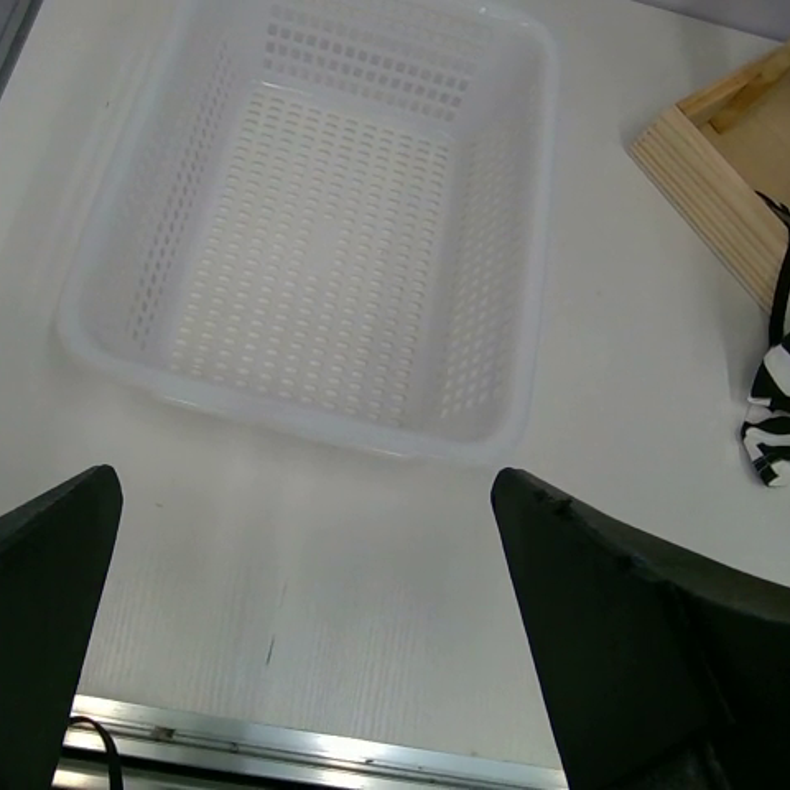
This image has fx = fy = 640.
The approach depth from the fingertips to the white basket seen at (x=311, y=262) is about 31 centimeters.
